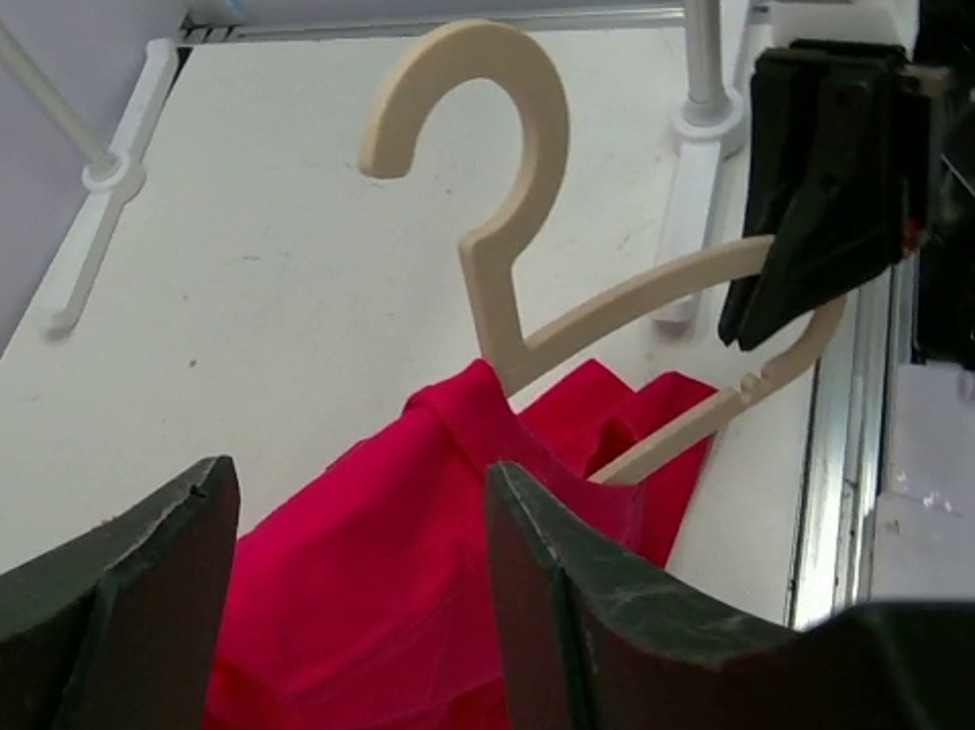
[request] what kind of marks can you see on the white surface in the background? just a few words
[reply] small dark specks and smudges
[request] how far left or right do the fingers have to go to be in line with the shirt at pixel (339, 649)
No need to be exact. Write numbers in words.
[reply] nine millimetres left
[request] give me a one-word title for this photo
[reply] hanger
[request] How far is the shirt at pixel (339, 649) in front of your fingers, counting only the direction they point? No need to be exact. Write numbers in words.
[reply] twelve millimetres
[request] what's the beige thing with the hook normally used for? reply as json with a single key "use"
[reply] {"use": "hanging up clothes"}
